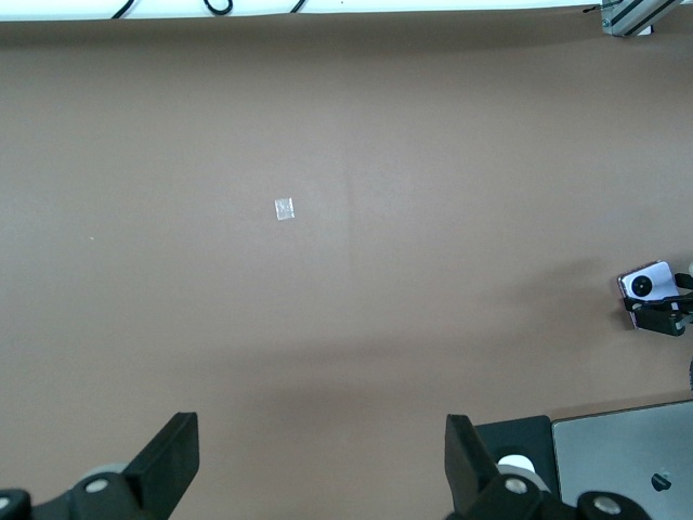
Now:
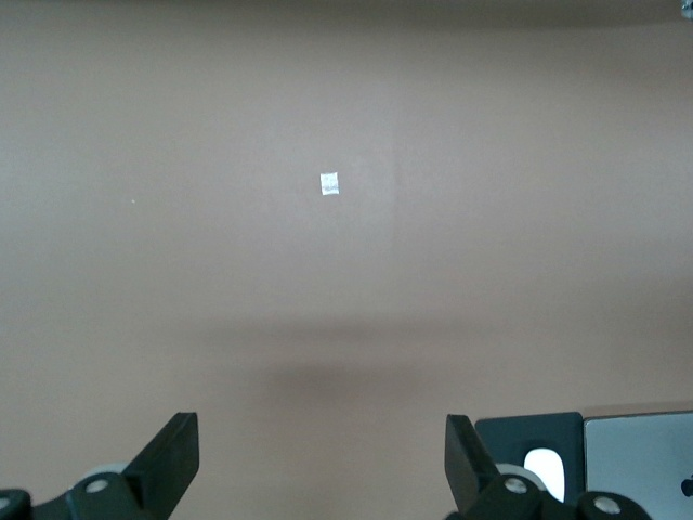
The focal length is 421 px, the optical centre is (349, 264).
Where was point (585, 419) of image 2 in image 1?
[552, 422]
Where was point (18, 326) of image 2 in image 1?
out of view
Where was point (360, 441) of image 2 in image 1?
[332, 461]
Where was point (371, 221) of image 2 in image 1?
[328, 242]
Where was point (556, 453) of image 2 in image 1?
[527, 458]
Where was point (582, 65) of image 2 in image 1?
[517, 81]
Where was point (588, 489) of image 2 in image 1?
[565, 491]
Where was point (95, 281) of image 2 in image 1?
[58, 320]
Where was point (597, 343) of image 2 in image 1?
[557, 346]
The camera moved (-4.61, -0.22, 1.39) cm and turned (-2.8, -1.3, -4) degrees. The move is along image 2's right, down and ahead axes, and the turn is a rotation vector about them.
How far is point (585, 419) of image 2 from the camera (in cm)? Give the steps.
In image 1: (552, 422)
Lens distortion: small
Corrected for the turn = (552, 422) rotated by (2.8, 1.3, 4) degrees = (549, 414)
Parallax in x = 549 − 585 = -36 px
Pixels from centre = 549 − 349 = 200 px
Depth = (focal length × move right − pixels from centre × move ahead) ÷ parallax = (421 × (-4.61) − 200 × 1.39) ÷ (-36) = (-1940.81 − 278) ÷ (-36) = -2218.81 ÷ (-36) = 61.6 cm
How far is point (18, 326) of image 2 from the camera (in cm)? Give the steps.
In image 1: out of view, so can't triangulate
Estimated depth ≈ 60.2 cm
